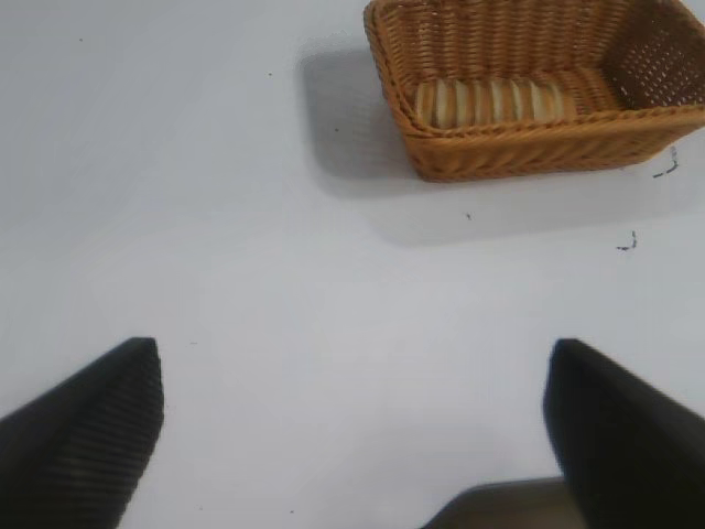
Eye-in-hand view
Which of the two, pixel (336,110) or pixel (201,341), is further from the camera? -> Probably pixel (336,110).
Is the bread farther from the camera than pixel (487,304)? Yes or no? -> yes
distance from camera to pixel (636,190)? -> Around 44.0 centimetres.
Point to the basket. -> (529,144)
